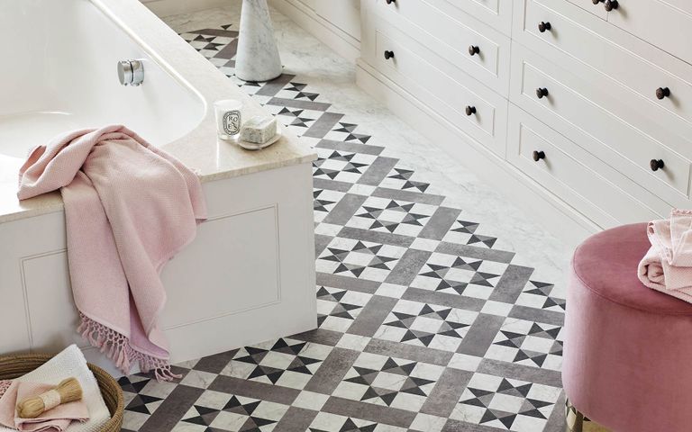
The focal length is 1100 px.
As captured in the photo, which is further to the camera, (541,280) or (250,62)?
(250,62)

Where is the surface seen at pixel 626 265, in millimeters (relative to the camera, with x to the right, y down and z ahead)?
(664, 116, 2596)

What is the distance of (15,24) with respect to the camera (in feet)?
14.4

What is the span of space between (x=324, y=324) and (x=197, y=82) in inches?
34.9

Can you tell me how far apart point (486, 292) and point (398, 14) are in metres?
1.42

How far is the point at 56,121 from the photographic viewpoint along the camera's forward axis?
173 inches

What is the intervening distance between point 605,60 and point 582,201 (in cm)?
50

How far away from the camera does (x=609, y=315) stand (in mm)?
2514

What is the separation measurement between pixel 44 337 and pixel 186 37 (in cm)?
277

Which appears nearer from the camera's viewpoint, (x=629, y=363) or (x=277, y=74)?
(x=629, y=363)

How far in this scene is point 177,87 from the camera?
359 centimetres

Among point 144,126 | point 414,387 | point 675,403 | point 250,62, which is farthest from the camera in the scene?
point 250,62

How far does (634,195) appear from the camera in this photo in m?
3.30

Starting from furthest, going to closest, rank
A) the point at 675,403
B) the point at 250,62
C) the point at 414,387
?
the point at 250,62
the point at 414,387
the point at 675,403

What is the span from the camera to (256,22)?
4.78 meters

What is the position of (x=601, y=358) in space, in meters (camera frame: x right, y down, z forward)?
(0.60, 0.33, 2.57)

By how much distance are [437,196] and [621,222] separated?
797 millimetres

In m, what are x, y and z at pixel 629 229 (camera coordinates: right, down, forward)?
(0.71, 0.03, 2.74)

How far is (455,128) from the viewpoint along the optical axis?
4188mm

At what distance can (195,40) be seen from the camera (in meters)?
5.39

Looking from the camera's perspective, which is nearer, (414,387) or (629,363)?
(629,363)

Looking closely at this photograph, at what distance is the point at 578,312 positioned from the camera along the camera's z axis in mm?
2609

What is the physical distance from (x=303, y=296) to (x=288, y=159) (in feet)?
1.46
